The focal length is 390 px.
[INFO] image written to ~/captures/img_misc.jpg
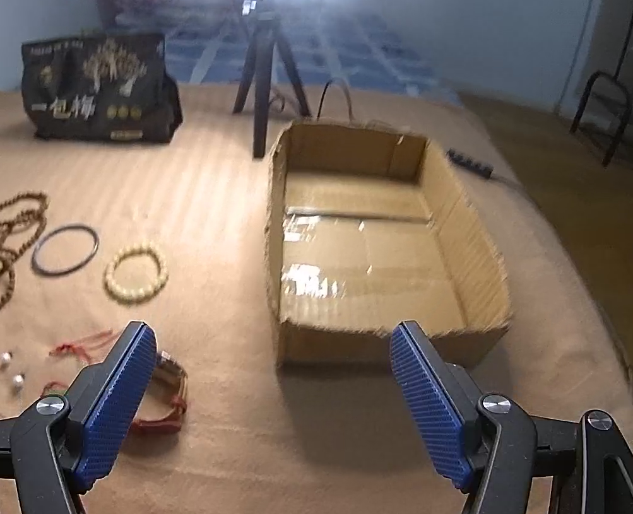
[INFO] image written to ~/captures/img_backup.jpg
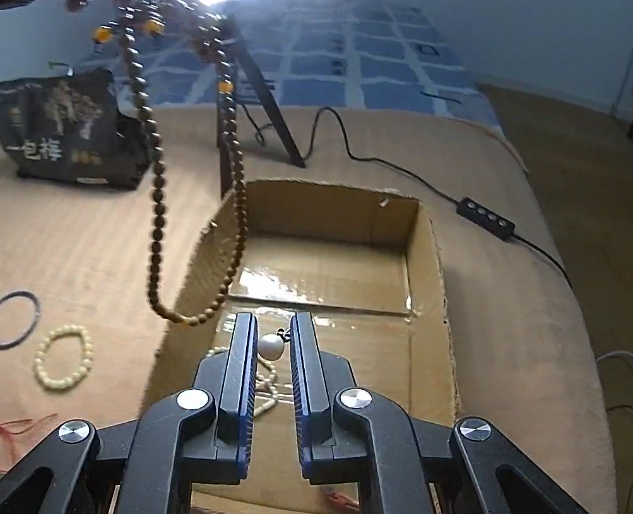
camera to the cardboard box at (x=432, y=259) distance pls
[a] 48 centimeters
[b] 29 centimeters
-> b
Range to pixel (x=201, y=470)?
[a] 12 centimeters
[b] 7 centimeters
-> b
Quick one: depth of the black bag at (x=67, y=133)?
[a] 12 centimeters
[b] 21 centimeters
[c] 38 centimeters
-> c
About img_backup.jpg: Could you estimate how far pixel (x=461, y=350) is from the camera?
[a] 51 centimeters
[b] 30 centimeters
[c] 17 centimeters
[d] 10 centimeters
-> b
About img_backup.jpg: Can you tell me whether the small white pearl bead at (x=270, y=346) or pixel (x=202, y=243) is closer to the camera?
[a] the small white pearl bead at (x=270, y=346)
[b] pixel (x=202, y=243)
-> a
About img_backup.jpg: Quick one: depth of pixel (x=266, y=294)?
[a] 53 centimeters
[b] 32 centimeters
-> b
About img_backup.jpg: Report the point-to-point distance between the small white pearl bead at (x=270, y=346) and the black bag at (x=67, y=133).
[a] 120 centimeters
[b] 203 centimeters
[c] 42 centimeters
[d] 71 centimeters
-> c
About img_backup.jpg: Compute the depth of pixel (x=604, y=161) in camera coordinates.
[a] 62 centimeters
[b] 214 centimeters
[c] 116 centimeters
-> c
